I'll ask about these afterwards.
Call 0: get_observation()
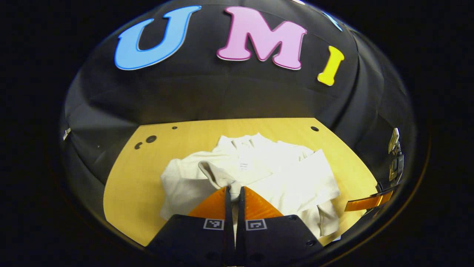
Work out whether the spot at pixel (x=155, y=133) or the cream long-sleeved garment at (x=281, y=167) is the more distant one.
The spot at pixel (x=155, y=133).

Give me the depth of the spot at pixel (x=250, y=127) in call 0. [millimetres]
538mm.

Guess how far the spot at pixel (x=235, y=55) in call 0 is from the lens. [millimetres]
315mm.

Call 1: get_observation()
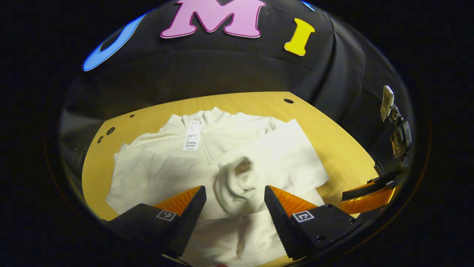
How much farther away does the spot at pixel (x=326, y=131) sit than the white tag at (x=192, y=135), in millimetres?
80mm.

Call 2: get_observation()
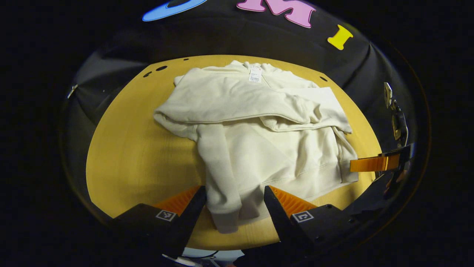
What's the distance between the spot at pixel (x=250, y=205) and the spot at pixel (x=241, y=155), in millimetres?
78mm.

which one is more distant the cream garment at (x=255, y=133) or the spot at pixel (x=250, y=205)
The cream garment at (x=255, y=133).

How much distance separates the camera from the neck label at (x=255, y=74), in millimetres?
335mm.

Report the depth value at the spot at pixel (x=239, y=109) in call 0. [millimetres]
533mm.

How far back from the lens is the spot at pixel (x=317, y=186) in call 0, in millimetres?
266mm.

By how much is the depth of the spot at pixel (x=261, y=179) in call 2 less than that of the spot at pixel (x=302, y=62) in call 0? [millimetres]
207mm.

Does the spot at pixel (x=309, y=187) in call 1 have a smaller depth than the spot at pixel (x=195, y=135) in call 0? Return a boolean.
True

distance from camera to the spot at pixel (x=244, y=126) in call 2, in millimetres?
196mm.

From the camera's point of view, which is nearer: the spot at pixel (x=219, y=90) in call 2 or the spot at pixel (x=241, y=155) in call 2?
The spot at pixel (x=241, y=155) in call 2.

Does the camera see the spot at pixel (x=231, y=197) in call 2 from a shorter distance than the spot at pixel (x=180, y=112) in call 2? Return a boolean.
True

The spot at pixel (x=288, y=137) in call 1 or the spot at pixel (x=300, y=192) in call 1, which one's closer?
The spot at pixel (x=300, y=192) in call 1.

